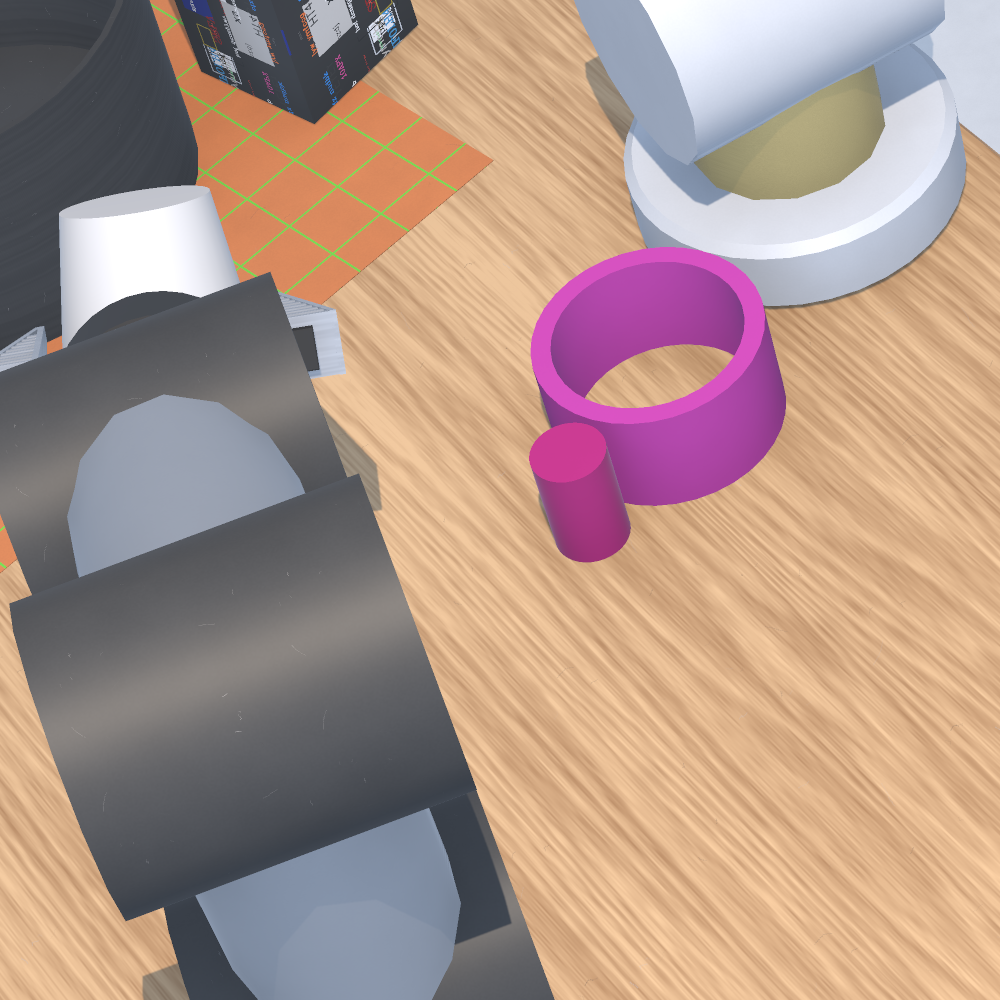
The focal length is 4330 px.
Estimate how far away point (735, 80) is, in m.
1.634
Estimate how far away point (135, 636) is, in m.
1.160
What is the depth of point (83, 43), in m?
1.909
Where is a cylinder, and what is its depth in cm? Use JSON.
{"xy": [580, 492], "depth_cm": 162.8}
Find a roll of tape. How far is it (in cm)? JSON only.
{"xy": [651, 317], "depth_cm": 171.0}
